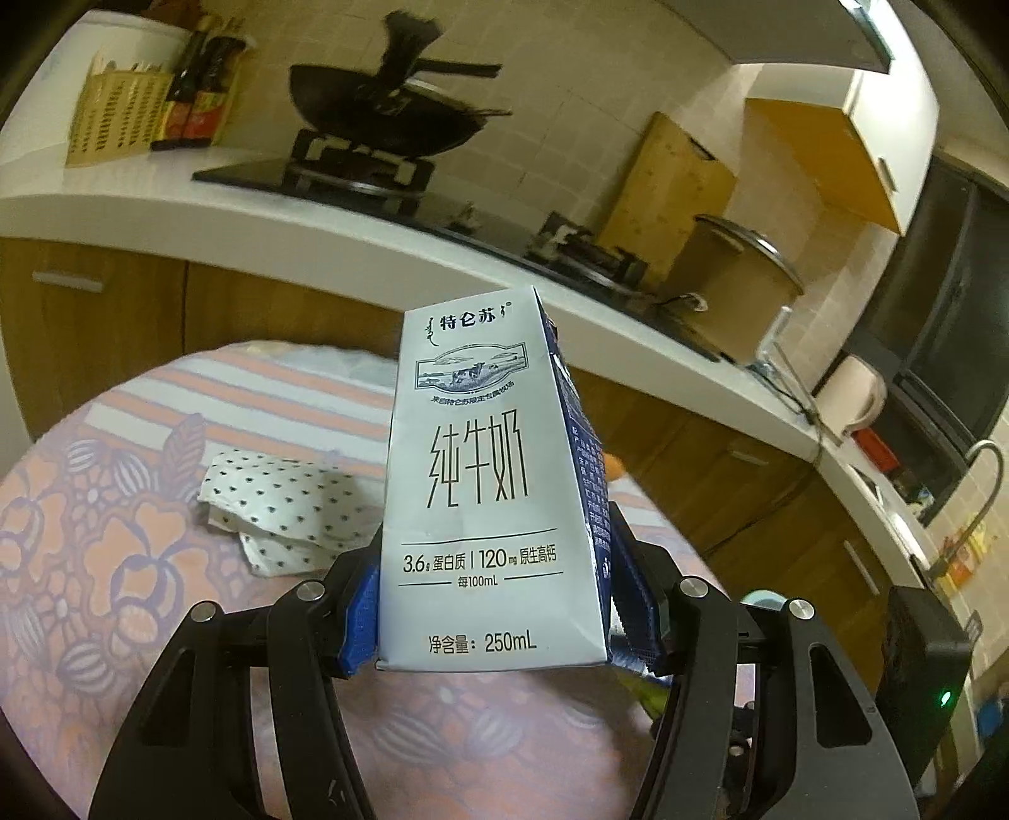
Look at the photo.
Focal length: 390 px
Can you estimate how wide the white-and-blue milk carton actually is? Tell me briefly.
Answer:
In reality, the white-and-blue milk carton is 6.1 cm wide.
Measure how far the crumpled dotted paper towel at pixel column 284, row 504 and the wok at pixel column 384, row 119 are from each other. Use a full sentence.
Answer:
In the real scene, the crumpled dotted paper towel and the wok are separated by 43.7 cm, point to point.
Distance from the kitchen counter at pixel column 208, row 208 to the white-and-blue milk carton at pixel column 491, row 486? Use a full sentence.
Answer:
The direct distance between the white-and-blue milk carton and the kitchen counter works out to 30.6 cm.
